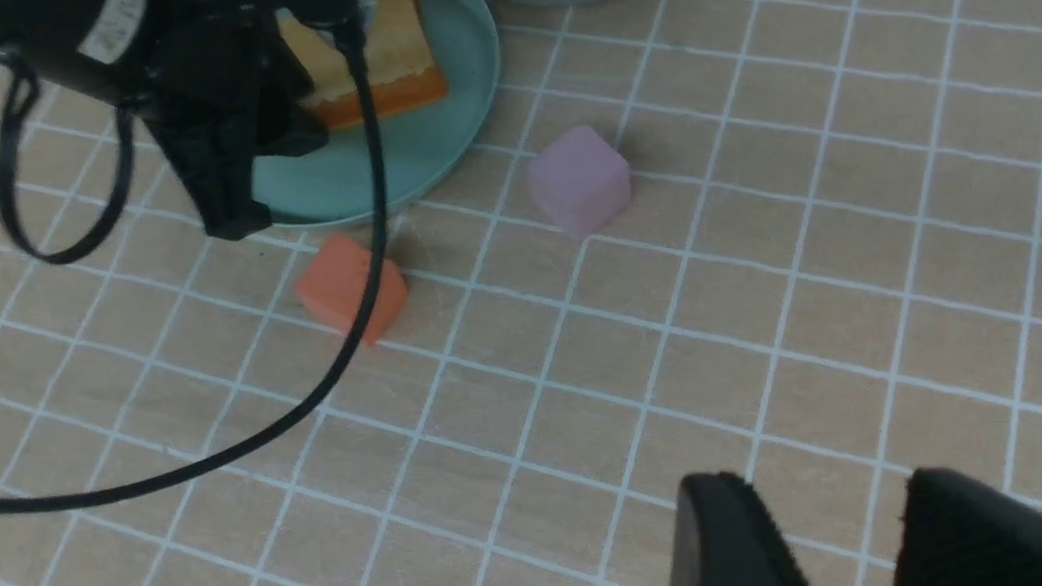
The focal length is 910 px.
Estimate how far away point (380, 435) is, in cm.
42.3
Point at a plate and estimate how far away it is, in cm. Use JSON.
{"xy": [313, 187], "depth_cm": 48.6}
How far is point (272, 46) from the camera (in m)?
0.404
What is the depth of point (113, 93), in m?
0.337
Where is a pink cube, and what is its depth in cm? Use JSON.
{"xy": [578, 174], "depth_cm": 42.1}
